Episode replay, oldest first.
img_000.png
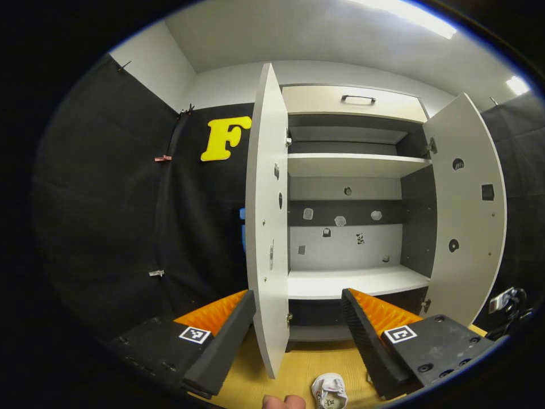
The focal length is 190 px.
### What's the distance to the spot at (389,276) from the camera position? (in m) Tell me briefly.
0.502m, roughly.

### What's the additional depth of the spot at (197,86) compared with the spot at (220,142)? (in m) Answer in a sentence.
The spot at (197,86) is 0.167m farther back.

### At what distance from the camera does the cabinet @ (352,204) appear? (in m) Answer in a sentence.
Its depth is about 0.702m.

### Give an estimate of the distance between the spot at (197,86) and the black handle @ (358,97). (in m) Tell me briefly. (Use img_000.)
Estimated: 1.360m.

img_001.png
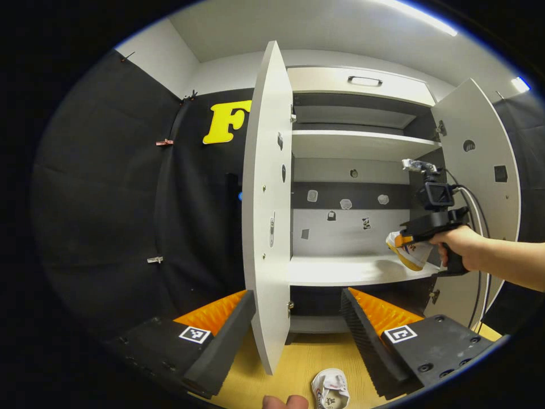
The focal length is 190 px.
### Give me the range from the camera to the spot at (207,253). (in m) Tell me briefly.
0.891m or so.

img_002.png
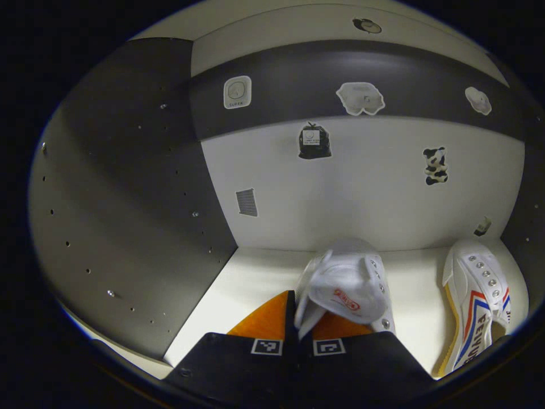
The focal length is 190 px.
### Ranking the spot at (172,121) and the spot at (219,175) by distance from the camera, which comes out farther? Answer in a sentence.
The spot at (219,175) is further.

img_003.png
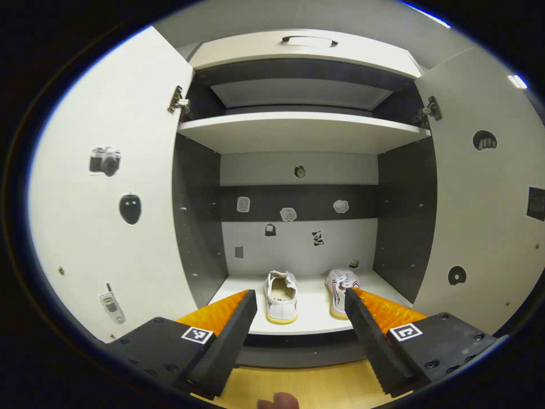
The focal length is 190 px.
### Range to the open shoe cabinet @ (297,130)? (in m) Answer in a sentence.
Its depth is about 0.329m.

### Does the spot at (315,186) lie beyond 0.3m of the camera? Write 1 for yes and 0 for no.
1

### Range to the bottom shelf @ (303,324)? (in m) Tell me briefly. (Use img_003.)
Looks like 0.308m.

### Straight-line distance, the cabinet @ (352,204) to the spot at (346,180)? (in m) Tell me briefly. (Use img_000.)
approx 0.118m

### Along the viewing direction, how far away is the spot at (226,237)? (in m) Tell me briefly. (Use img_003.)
Roughly 0.553m.

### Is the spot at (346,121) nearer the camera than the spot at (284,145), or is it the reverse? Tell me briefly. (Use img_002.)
The spot at (346,121), by the look of it.

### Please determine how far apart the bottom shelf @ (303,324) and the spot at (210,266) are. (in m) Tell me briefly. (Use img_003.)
About 0.283m.

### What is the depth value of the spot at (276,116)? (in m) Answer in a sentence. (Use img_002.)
I'd estimate 0.173m.

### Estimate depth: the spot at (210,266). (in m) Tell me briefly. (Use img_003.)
Somewhere near 0.443m.

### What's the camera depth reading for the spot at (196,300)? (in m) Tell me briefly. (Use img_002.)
About 0.199m.

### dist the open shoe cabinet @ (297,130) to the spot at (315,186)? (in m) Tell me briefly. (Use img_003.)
About 0.227m apart.

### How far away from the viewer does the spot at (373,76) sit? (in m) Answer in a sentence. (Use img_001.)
It's roughly 0.399m from the lens.

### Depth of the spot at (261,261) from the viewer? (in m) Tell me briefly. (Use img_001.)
Maybe 0.226m.

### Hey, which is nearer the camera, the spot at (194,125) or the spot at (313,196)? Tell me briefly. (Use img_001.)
Going with the spot at (313,196).

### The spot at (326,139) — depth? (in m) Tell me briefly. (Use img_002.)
0.171m from the camera.

